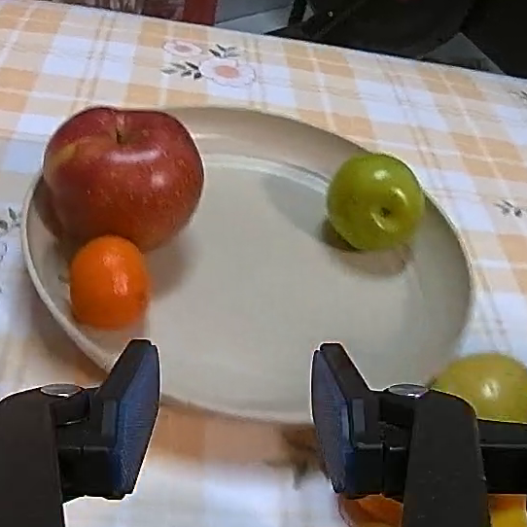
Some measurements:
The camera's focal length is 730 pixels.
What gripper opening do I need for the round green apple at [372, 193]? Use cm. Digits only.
4.5
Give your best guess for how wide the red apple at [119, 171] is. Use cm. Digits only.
6.3
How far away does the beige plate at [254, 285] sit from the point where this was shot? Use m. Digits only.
0.314
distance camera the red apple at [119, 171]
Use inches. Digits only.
10.8
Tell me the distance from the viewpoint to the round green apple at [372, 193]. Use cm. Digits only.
32.1
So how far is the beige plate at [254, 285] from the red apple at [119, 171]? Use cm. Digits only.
8.2
